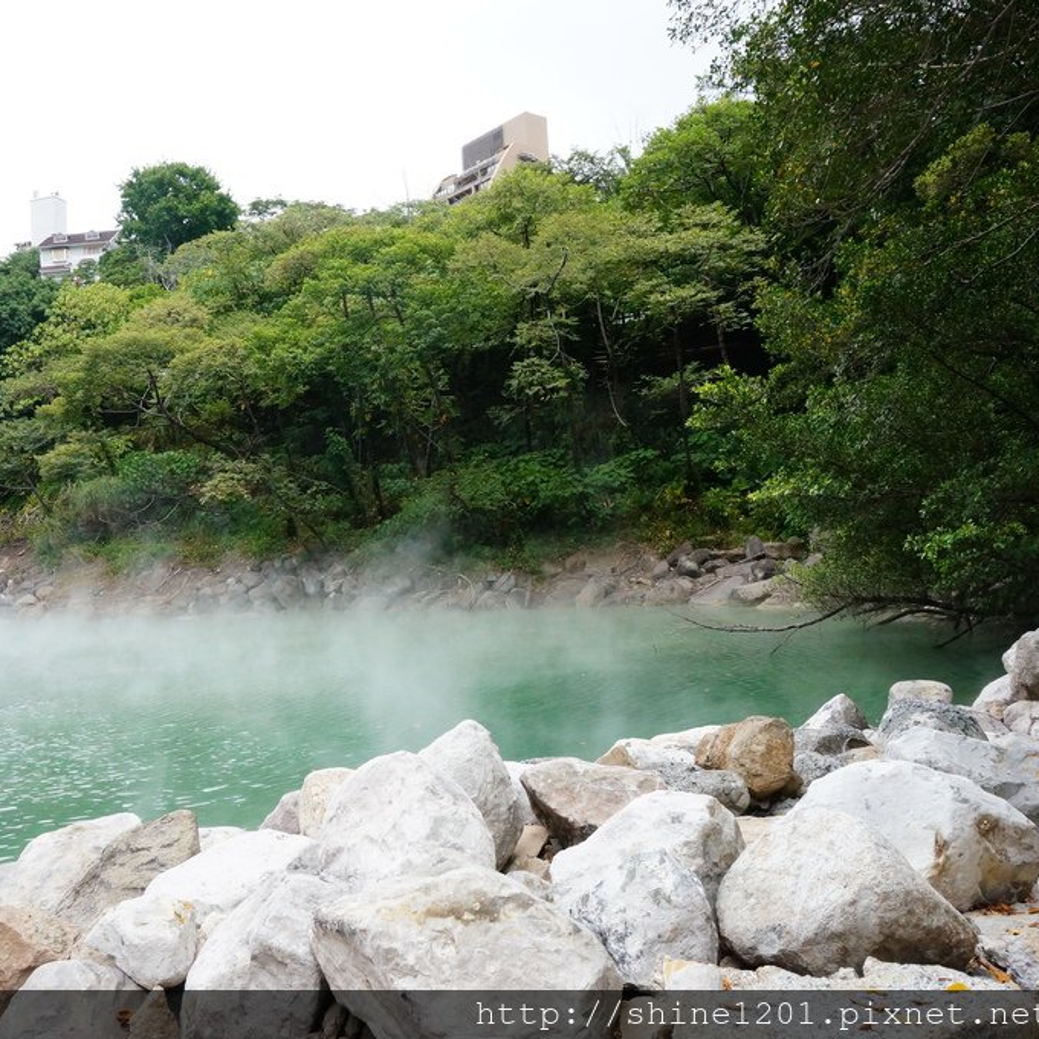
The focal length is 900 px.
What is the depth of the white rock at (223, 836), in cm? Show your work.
Opposite edges: (199, 837), (244, 833)
Actual size ≈ 24.7 cm
Size in pixels = √((244 - 199)² + (837 - 833)²) = 45 px
Depth = focal length × actual size / size in pixels = 900 × 24.7 / 45 = 494.0 cm
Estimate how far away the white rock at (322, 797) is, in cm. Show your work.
Opposite edges: (341, 766), (300, 833)
Actual size ≈ 41.0 cm
Size in pixels = √((341 - 300)² + (833 - 766)²) = 79 px
Depth = focal length × actual size / size in pixels = 900 × 41.0 / 79 = 467.1 cm
